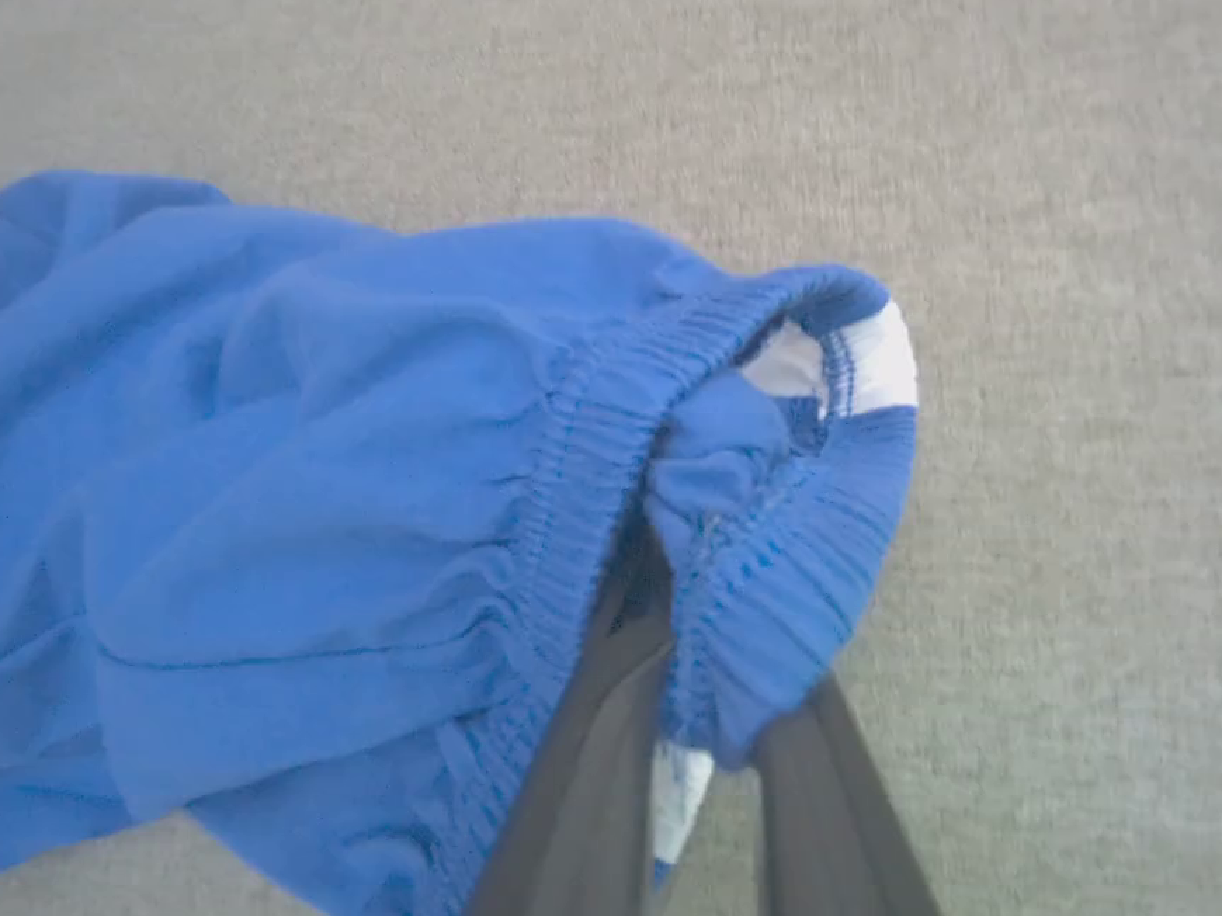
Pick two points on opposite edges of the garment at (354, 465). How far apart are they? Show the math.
True size ≈ 13.3 cm
Endpoints: (301, 895), (384, 232)
Apparent size = sqrt((384 - 301)^2 + (895 - 232)^2) = 668 px
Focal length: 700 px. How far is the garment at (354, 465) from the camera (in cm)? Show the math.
Distance = focal length * true size / apparent size = 700 * 13.3 / 668 = 13.9 cm
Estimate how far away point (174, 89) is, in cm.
21.9
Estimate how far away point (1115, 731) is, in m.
0.119
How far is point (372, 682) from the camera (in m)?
0.124
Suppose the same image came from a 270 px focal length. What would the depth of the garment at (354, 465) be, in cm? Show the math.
Distance = focal length * true size / apparent size = 270 * 13.3 / 668 = 5.4 cm
